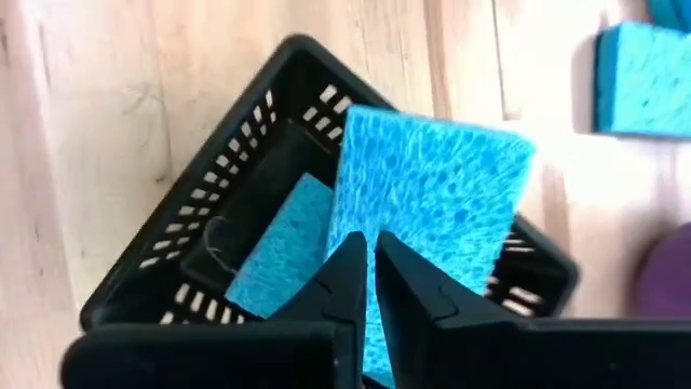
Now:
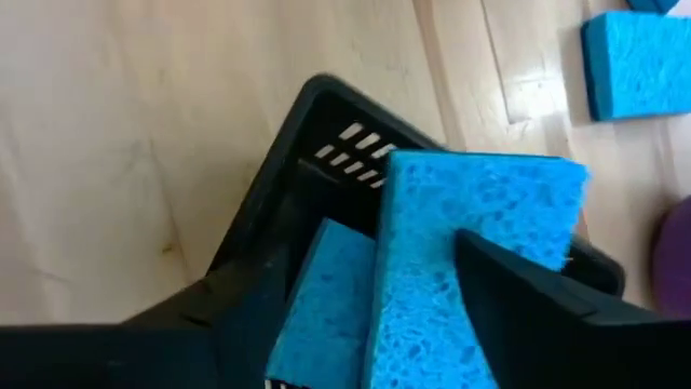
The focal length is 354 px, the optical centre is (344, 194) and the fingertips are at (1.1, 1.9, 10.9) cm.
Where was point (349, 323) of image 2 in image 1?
[309, 269]
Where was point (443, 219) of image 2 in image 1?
[387, 173]
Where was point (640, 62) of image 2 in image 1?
[653, 78]
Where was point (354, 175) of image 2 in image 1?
[337, 141]
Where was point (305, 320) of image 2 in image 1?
[268, 257]
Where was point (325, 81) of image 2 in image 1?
[303, 41]
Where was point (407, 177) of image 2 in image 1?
[356, 128]
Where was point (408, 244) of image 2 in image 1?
[353, 193]
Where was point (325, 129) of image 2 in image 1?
[307, 90]
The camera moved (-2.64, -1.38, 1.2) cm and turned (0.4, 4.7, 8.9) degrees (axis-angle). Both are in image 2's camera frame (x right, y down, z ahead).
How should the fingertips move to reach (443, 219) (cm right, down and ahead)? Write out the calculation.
Same point in image 1: (387, 173)
Lens distortion: small
Corrected for the turn = (387, 173) rotated by (-0.4, -4.7, -8.9) degrees = (354, 171)
Disparity in x = 354 - 443 = -89 px
Pixels from centre = 354 - 344 = 10 px
Depth = (focal length · move right - pixels from centre · move ahead) / disparity = (354 · (-2.64) - 10 · 1.2) / (-89) = (-934.56 - 12) / (-89) = -946.56 / (-89) = 10.6 cm
Right of the camera = (x - centre x) · depth / focal length = (443 - 344) · 10.6 / 354 = 3.0 cm
Down from the camera = (y - centre y) · depth / focal length = (219 - 194) · 10.6 / 354 = 0.7 cm
Offset = (right, down, depth) - fingertips = (3.0, 0.7, 10.6) - (1.1, 1.9, 10.9) = (1.9, -1.2, -0.3) cm
Would closing now pinch that exact spot? maybe
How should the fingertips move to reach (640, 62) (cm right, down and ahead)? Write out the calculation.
Same point in image 1: (653, 78)
Lens distortion: small
Corrected for the turn = (653, 78) rotated by (-0.4, -4.7, -8.9) degrees = (585, 47)
Disparity in x = 585 - 640 = -55 px
Pixels from centre = 585 - 344 = 241 px
Depth = (focal length · move right - pixels from centre · move ahead) / disparity = (354 · (-2.64) - 241 · 1.2) / (-55) = (-934.56 - 289.2) / (-55) = -1223.76 / (-55) = 22.3 cm
Right of the camera ≈ 19.0 cm
Down from the camera ≈ -8.5 cm
Offset = (right, down, depth) - fingertips = (19.0, -8.5, 22.3) - (1.1, 1.9, 10.9) = (17.9, -10.4, 11.4) cm
Would closing now pinch that exact spot? no
